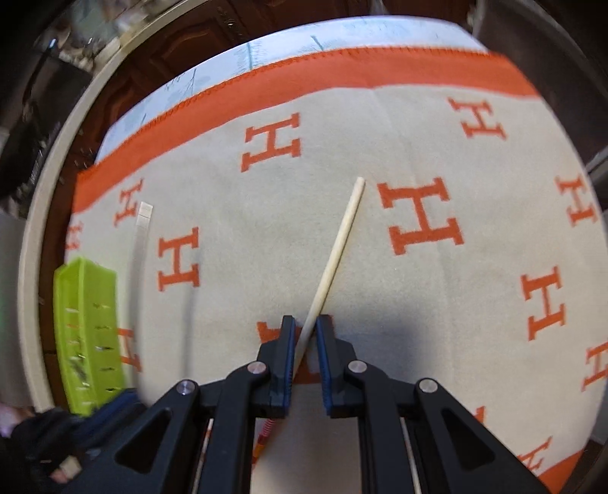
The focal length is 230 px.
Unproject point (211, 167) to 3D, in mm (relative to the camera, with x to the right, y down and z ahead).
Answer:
(-76, -78, 169)

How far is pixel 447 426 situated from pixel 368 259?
9.5cm

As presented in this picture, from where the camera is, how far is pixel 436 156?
128mm

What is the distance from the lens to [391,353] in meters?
0.116

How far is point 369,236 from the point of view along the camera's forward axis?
5.11 inches

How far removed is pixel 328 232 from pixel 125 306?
0.199m

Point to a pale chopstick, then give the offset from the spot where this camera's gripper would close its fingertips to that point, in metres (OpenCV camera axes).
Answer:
[338,243], offset (0.018, -0.047, 0.004)

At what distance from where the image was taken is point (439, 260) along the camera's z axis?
4.65 inches

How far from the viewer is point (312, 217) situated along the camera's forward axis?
0.140m

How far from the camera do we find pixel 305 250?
138mm

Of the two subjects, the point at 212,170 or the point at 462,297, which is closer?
the point at 462,297

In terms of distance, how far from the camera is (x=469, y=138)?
0.404 ft

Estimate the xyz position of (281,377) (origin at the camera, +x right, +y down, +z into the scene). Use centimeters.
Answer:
(-0.9, 4.2, 7.8)

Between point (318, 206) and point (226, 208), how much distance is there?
6.7 centimetres

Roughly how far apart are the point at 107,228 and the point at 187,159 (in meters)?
0.141

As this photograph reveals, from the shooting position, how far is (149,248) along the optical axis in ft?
0.567

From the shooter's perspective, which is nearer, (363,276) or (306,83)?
(363,276)

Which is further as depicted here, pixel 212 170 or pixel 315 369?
pixel 212 170
